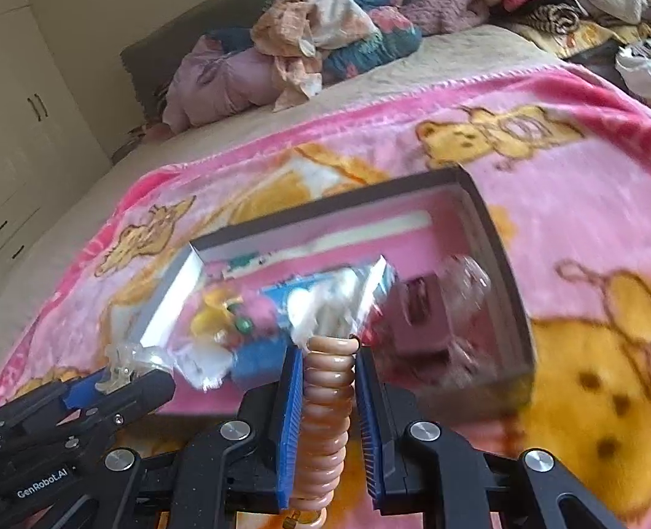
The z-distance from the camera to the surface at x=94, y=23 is 191.4 cm.
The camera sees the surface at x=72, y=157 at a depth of 231.9 cm.
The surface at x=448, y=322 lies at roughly 18.8 cm from the camera.
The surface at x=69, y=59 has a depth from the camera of 209.3 cm.
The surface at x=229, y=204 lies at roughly 55.1 cm from the camera.
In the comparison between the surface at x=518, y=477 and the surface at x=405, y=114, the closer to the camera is the surface at x=518, y=477.
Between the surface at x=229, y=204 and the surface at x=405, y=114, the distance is 32.3 cm.
